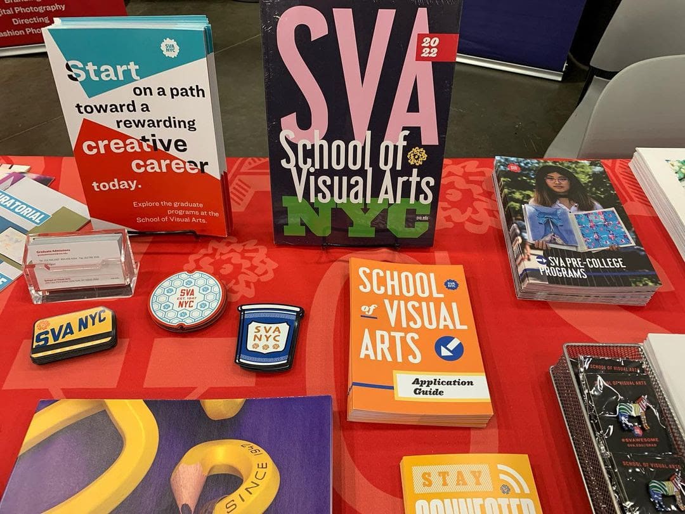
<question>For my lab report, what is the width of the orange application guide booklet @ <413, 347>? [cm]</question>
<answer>11.0 centimeters</answer>
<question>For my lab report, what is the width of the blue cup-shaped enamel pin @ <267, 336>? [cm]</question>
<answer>5.2 centimeters</answer>
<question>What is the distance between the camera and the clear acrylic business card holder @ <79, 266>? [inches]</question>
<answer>27.4 inches</answer>
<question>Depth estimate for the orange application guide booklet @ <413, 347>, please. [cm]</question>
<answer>66.5 centimeters</answer>
